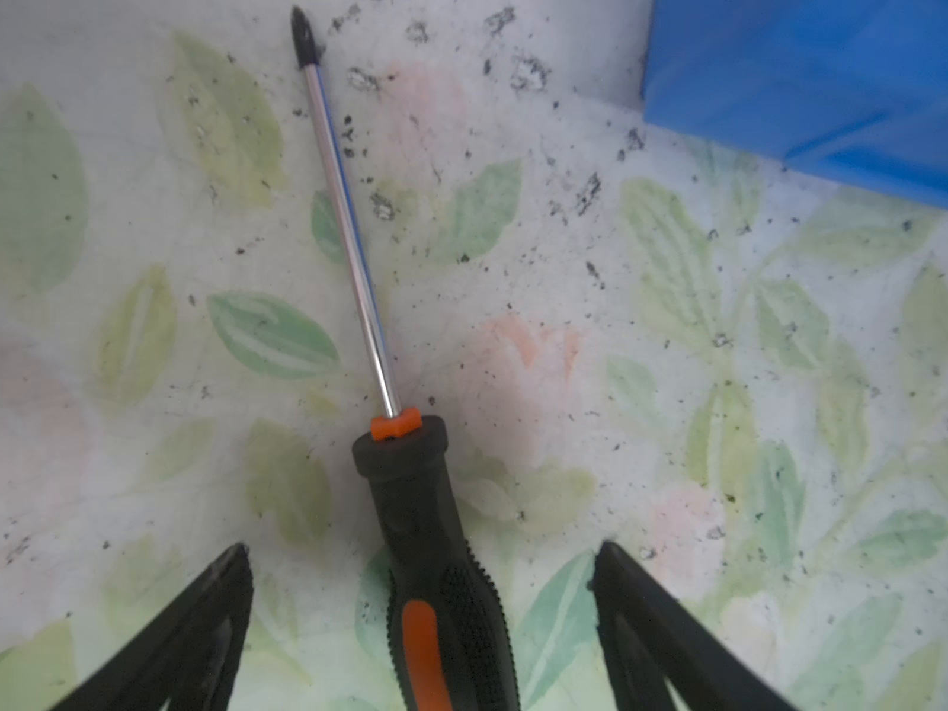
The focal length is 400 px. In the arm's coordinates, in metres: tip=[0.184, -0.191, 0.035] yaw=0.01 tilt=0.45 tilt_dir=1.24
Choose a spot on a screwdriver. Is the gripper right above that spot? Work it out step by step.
Screwdriver: pixel (448, 640)
Where the gripper would land: (422, 570)
Error right in the picture: about 0.005 m
Error up in the picture: about -0.014 m
Picture right, in the arm's axes = (cos(yaw), sin(yaw)) = (cos(0.01), sin(0.01)) = (1.000, 0.010)
Picture up, in the arm's axes = (-sin(yaw), cos(yaw)) = (-0.010, 1.000)
Move = error right * picture right + error up * picture up = 0.005 * (1.000, 0.010) + (-0.014) * (-0.010, 1.000) = (0.005, -0.014) m
New position = tip + move = (0.184, -0.191) + (0.005, -0.014) = (0.189, -0.205) m
Length of the move = sqrt(0.005^2 + (-0.014)^2) = 0.015 m
Lined up (within 0.02 m)? 0.015 < 0.02, so yes
